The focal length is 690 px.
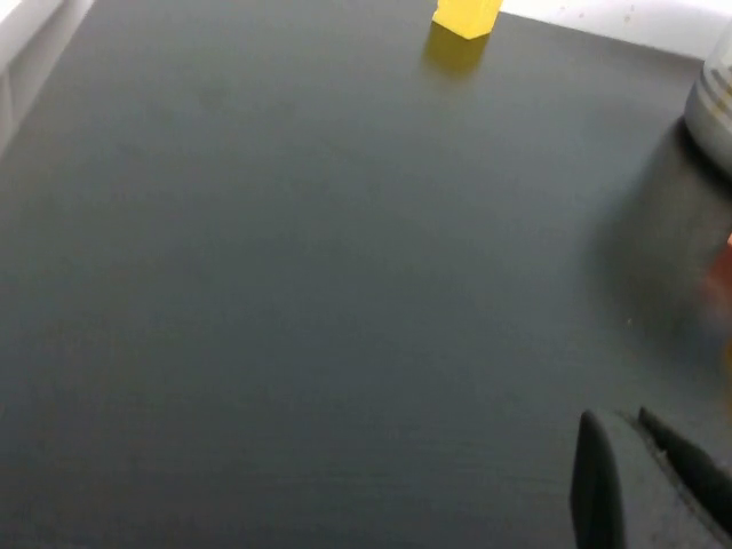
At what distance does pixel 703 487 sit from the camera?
0.290 feet

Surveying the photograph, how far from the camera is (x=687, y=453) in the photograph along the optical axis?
95 mm

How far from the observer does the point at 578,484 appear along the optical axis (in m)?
0.11

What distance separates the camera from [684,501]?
0.271 feet

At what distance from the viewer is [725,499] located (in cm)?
8.6
